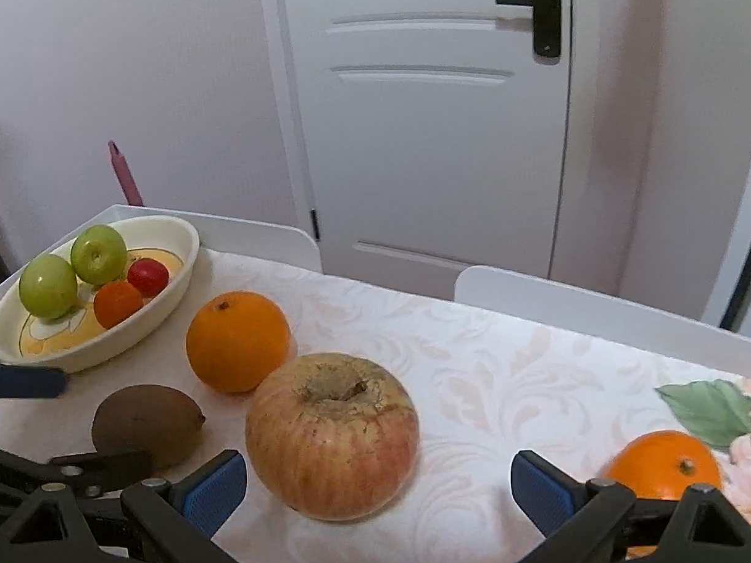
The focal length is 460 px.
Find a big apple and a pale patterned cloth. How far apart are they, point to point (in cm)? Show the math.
Big apple: at (332, 434), depth: about 16.2 cm
Pale patterned cloth: at (492, 388), depth: about 24.9 cm
Offset in the image plane: about 8.1 cm
Depth offset = 24.9 - 16.2 = 8.7 cm
Straight-line distance = sqrt(offset in the image plane^2 + depth offset^2) = sqrt(8.1^2 + 8.7^2) = 11.9 cm
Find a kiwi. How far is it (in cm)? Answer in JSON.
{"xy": [146, 423], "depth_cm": 20.6}
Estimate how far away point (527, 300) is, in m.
0.271
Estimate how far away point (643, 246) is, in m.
0.740
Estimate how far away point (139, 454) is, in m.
0.190
